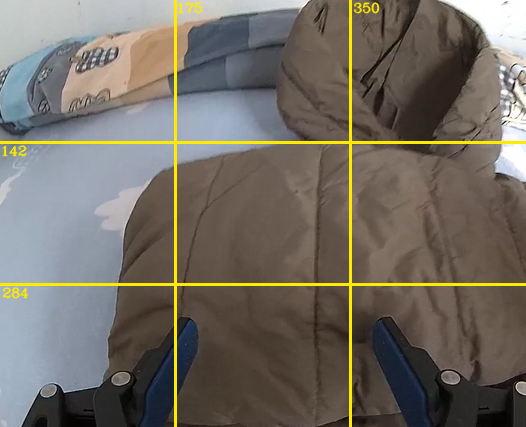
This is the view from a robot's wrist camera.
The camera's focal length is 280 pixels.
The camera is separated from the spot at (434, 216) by 0.141 m.
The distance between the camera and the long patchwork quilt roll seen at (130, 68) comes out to 0.440 m.
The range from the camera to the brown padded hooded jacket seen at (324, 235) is 0.143 m.
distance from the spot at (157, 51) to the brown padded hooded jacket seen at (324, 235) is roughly 0.491 m
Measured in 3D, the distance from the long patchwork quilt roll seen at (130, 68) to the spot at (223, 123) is 0.253 m.
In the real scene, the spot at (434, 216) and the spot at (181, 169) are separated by 0.179 m, point to point.
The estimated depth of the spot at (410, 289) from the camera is 0.114 m.
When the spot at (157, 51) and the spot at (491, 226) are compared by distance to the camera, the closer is the spot at (491, 226).
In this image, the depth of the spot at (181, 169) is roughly 0.209 m.
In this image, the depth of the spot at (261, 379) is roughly 0.102 m.
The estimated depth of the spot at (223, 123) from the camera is 0.393 m.
